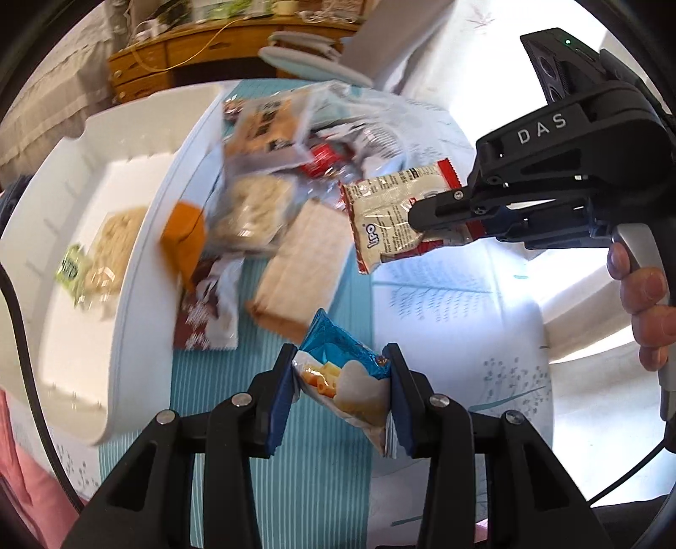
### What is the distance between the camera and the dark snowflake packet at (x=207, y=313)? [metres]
0.17 m.

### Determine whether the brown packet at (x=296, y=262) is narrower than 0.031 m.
Nope.

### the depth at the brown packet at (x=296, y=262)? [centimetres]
20 cm.

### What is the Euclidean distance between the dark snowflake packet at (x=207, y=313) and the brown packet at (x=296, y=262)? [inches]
3 in.

